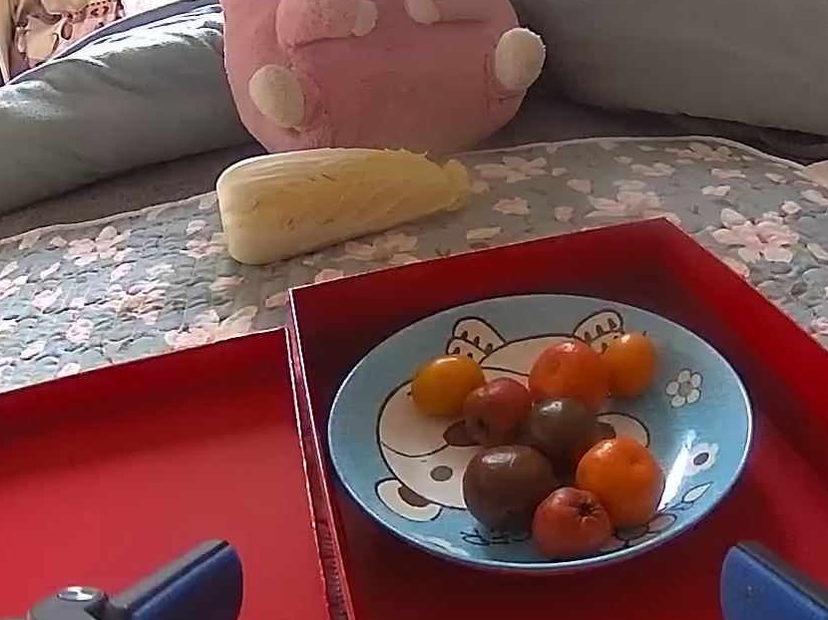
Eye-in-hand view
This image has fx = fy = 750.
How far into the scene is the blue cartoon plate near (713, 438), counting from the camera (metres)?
0.350
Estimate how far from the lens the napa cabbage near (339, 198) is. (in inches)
21.7
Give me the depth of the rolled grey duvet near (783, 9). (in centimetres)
67.6
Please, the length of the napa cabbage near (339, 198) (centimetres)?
19.3
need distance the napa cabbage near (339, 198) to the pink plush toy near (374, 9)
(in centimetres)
23.0
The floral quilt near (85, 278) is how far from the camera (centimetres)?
57.8
